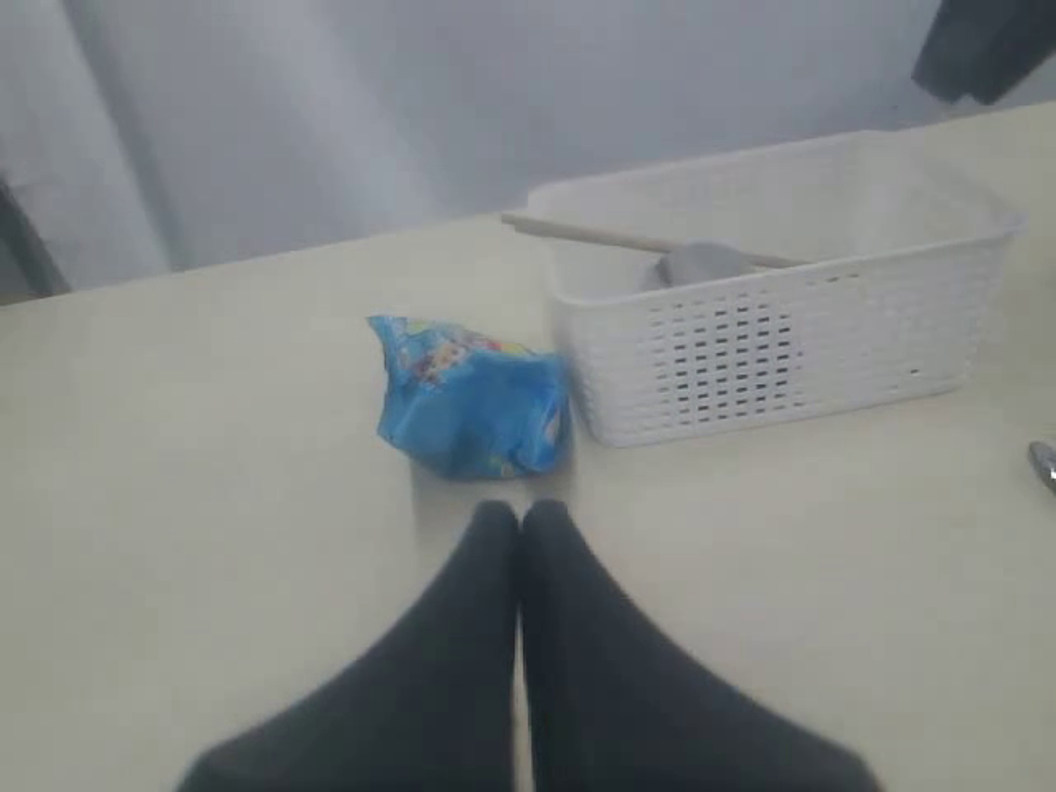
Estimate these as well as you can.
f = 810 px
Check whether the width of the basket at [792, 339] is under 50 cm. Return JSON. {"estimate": true}
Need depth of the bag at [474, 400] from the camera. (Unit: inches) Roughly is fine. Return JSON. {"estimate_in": 15}
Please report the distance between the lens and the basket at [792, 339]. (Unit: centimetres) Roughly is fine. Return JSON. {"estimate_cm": 39}
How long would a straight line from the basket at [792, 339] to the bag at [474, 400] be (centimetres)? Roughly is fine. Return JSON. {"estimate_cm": 16}
